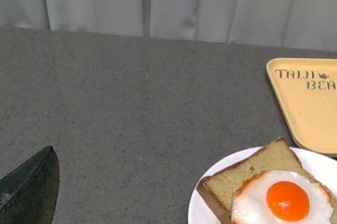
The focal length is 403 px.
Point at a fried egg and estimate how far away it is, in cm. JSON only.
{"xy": [283, 214], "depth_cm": 33.7}
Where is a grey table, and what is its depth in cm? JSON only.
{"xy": [68, 102], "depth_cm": 55.9}
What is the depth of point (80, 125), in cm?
52.0
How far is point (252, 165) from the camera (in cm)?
36.1
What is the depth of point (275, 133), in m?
0.529
